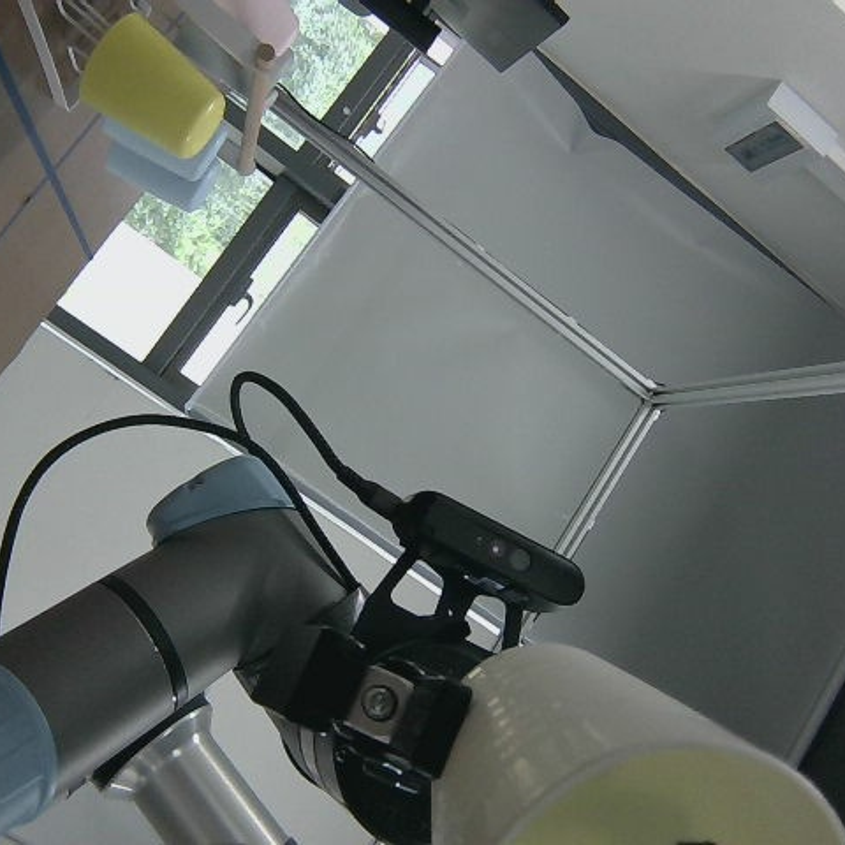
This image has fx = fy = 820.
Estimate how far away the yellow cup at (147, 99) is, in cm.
58.3
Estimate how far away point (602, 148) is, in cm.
290.9
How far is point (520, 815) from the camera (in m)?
0.182
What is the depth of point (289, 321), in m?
2.585
